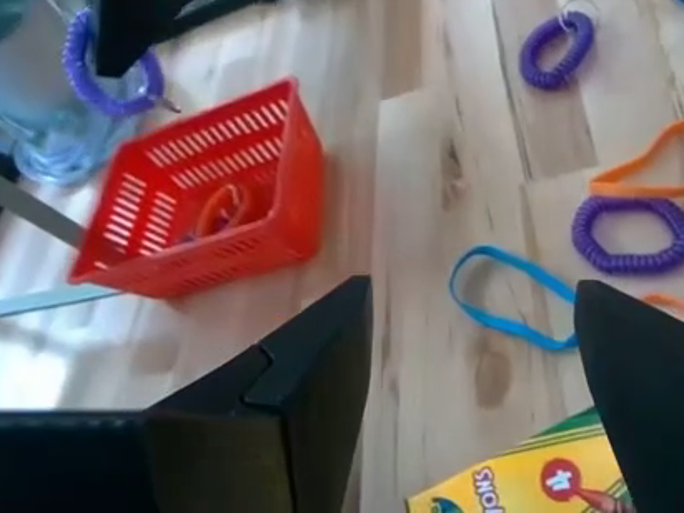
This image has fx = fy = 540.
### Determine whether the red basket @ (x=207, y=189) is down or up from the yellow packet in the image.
up

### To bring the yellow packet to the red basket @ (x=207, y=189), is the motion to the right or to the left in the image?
left

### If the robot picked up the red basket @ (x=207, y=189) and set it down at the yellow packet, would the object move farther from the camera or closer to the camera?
closer

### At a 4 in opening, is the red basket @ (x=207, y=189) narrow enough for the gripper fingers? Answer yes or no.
No.

